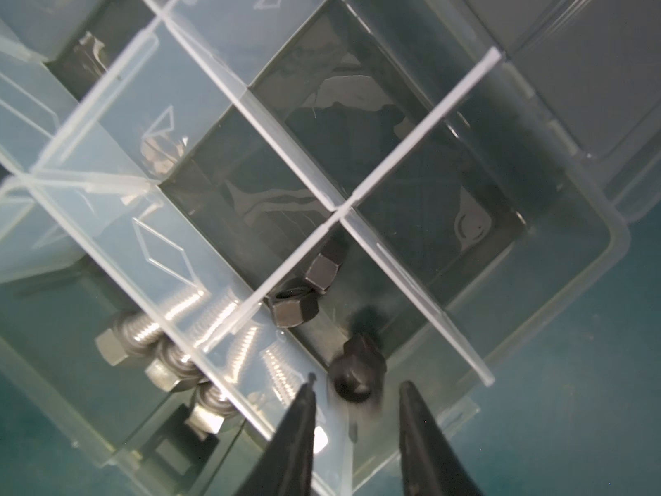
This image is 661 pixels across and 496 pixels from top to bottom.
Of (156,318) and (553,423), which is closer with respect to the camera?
(156,318)

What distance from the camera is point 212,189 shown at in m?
0.148

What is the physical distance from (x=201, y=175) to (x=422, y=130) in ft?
0.376

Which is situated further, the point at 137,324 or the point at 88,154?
the point at 137,324

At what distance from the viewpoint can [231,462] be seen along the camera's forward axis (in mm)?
169

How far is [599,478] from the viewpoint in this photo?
0.147 meters

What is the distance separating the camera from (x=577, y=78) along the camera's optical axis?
4.79 inches

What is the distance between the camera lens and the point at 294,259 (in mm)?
100

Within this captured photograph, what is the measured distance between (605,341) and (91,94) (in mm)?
248

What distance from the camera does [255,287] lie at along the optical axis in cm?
15.3

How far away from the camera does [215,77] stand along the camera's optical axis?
87mm

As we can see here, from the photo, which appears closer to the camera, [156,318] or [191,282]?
[156,318]

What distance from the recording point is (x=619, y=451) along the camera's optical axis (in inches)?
5.69

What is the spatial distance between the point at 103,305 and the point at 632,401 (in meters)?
0.295

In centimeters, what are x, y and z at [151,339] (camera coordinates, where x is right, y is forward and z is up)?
(-8.7, 14.5, -4.2)

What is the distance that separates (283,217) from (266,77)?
0.065 metres

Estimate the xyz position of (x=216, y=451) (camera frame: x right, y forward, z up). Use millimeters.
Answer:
(-57, 149, -97)

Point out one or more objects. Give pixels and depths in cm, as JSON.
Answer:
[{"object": "blurred black nut", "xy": [357, 369], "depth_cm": 13.3}]
